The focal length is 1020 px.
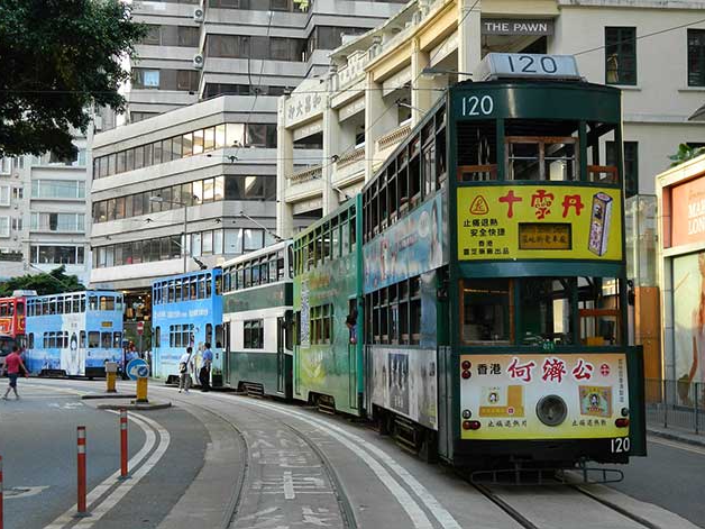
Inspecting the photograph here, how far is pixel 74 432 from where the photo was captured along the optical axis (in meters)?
20.1

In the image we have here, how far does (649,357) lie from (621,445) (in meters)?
17.0

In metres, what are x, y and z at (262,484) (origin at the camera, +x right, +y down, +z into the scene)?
(-1.08, 2.62, 12.12)

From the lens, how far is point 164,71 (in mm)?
75344

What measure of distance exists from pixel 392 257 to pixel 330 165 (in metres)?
30.8

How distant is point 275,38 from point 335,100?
25677mm

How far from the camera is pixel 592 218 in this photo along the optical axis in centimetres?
1111

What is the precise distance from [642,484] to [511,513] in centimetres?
308

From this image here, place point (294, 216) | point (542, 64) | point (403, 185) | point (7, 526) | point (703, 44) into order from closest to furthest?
point (7, 526), point (542, 64), point (403, 185), point (703, 44), point (294, 216)

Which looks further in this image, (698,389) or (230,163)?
(230,163)

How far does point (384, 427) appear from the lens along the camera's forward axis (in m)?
17.6

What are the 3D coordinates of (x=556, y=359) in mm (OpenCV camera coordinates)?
(2186, 1024, 10919)

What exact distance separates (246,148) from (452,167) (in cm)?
4961

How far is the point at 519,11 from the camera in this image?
106ft

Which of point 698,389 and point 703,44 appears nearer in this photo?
point 698,389

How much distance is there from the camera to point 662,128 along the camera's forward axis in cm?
3227

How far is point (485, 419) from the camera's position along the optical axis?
35.6 ft

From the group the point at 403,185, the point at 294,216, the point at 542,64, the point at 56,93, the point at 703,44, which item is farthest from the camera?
the point at 294,216

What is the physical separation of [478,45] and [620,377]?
2339 cm

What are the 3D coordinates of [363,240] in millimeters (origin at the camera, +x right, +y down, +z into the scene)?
(188, -416, 17969)

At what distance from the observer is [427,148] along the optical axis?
1256 centimetres

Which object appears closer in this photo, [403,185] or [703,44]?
[403,185]

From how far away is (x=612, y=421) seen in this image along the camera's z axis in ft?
35.8
